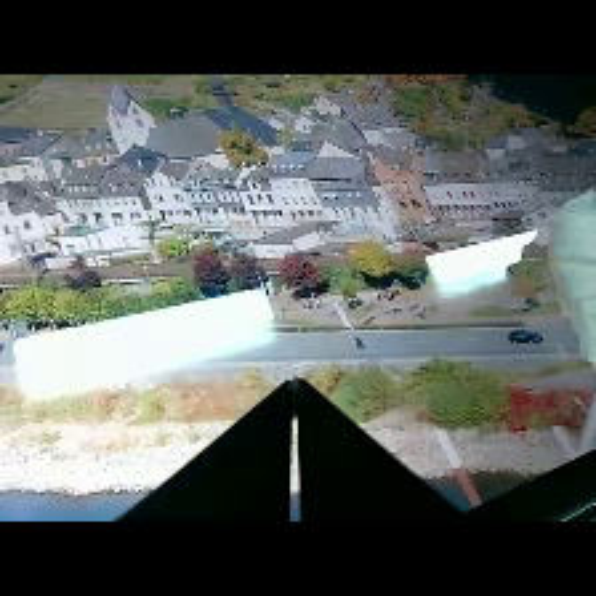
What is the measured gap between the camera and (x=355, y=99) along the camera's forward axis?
31.25 inches

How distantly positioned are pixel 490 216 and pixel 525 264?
7.2 centimetres

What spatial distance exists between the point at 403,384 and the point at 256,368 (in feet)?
0.475

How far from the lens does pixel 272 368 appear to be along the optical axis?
57.6cm

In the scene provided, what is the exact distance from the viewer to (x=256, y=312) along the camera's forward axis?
0.600 metres

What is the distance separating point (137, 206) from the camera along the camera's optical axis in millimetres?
619

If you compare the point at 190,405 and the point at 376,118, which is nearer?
the point at 190,405

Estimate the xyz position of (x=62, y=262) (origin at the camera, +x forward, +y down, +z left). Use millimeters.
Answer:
(565, -41, 191)

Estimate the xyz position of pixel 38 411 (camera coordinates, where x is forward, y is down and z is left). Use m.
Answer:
(0.496, 0.080, 0.186)

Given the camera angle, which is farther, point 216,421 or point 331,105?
point 331,105

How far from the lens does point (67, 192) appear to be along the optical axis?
60.1 centimetres

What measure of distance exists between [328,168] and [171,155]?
7.02 inches

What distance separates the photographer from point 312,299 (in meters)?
0.628

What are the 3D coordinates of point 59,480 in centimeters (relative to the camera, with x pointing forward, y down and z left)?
(47.7, 12.8, 16.3)

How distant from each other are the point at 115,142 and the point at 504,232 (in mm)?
457

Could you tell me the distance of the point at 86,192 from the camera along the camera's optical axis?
1.993 feet

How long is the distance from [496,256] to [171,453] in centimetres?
44.3

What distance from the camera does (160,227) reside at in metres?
0.616

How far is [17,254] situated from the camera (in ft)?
1.811

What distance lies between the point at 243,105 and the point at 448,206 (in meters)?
0.266
